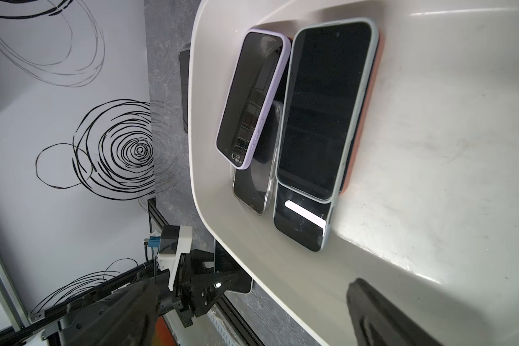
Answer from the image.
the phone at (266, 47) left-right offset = 1.1 cm right
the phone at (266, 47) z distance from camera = 22.2 cm
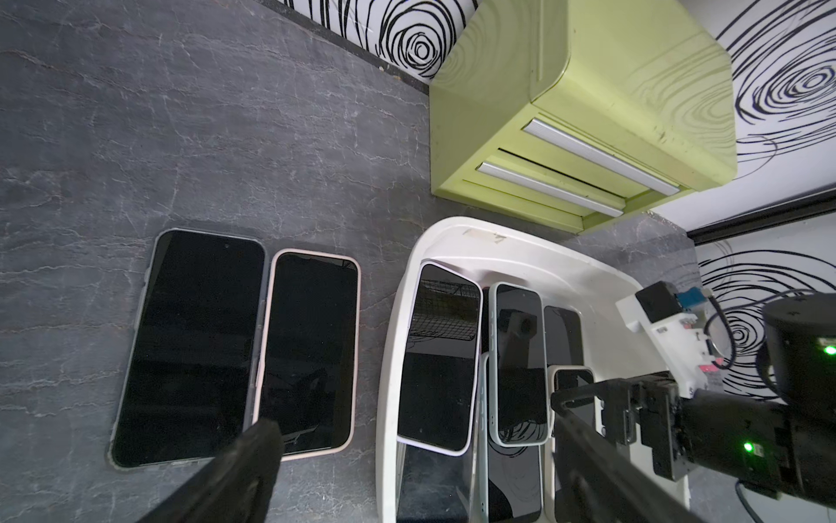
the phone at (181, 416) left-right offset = 15.9 cm left
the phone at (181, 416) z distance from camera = 19.8 cm
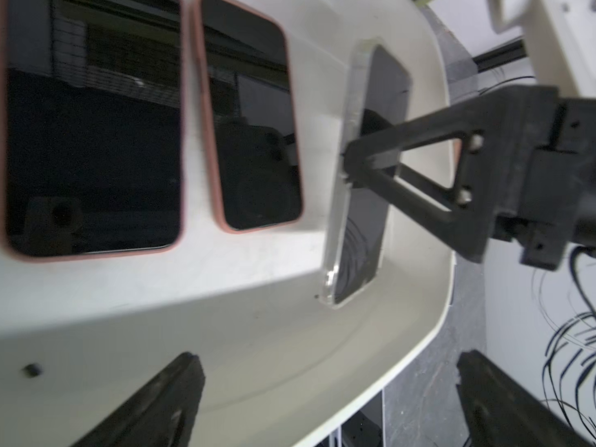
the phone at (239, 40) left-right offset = 6.2 cm left
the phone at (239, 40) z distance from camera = 19.1 cm
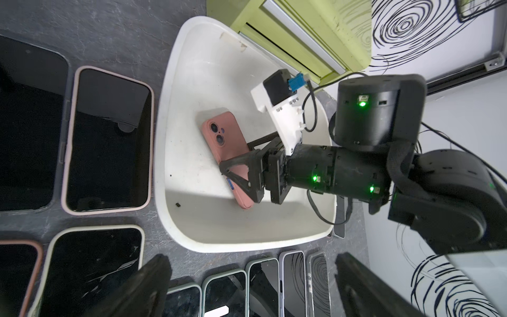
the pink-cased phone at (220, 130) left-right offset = 4.7 cm left
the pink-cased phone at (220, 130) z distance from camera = 27.2 cm
